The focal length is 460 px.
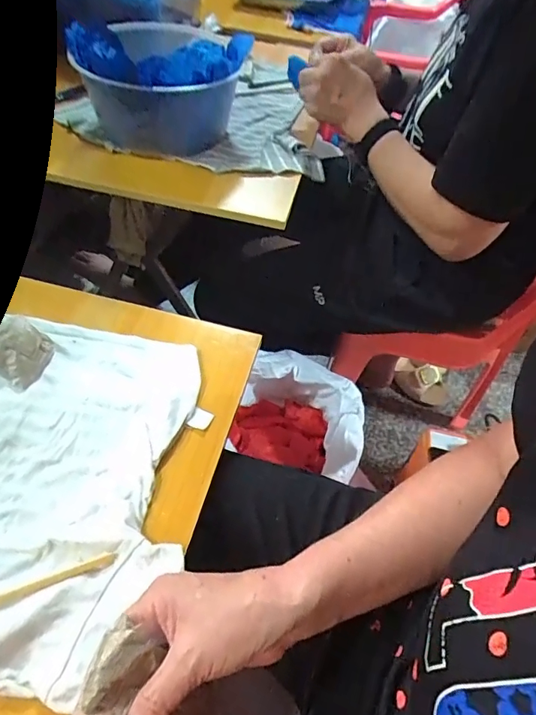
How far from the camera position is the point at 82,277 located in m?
1.171

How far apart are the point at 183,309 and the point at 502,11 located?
2.361 feet

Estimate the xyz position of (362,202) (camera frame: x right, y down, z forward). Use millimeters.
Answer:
(143, -233, 696)

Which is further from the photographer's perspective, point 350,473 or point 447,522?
point 350,473

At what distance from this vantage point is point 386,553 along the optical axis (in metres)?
0.308

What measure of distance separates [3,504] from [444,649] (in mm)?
344

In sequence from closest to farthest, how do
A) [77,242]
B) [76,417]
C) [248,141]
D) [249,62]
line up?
[76,417] → [248,141] → [249,62] → [77,242]

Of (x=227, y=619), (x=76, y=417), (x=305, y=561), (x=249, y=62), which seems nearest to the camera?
(x=227, y=619)

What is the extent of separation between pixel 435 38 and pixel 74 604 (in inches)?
84.76

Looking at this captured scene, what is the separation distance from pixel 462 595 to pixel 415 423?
0.863 meters

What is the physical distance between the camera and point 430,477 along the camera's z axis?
350mm

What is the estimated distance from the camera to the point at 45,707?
304 mm

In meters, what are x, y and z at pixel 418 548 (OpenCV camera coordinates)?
(0.103, 0.131, 0.317)

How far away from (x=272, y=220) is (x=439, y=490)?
0.383 metres

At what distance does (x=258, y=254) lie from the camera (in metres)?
0.849

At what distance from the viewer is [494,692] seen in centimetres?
19.0

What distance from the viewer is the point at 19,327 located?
45.9 cm

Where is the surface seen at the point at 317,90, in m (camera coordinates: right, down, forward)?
(0.066, -0.358, 0.622)

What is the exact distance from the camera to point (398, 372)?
3.527ft

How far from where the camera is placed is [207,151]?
0.653 meters

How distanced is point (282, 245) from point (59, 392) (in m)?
0.478

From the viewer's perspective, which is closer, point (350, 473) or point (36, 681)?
point (36, 681)

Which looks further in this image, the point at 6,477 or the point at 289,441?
the point at 289,441
